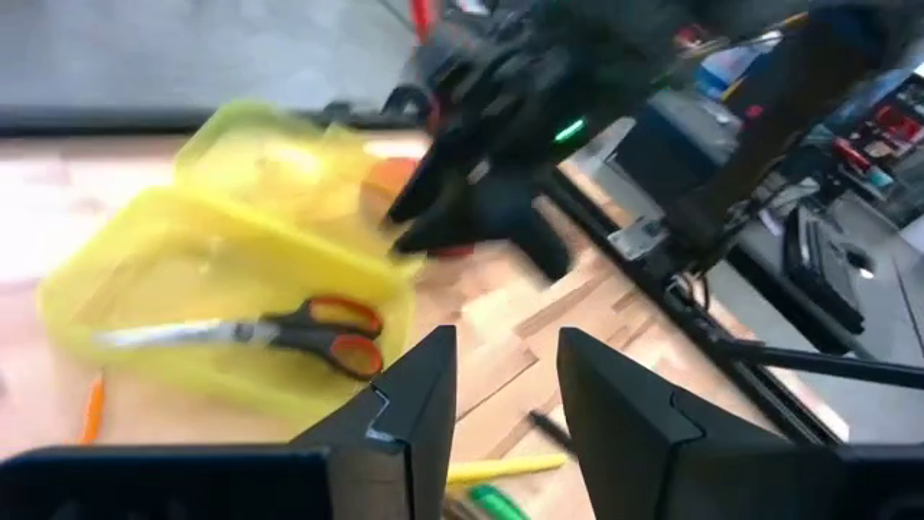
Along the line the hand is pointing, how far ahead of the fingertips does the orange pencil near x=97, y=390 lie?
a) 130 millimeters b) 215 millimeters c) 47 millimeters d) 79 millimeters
a
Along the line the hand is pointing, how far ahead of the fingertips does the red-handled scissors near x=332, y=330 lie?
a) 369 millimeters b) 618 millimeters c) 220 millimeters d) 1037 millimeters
c
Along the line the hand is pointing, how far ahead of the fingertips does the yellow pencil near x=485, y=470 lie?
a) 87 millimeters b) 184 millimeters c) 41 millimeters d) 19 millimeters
b
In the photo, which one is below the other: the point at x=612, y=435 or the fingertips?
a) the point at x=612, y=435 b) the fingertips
a
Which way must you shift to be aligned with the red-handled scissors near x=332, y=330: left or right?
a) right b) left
b
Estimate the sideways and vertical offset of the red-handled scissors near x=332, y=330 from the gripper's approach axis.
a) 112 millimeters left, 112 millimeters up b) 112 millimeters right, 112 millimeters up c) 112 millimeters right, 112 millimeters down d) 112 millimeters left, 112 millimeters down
d
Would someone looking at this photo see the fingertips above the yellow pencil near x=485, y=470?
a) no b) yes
b
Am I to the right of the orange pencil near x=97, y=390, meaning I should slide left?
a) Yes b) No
a
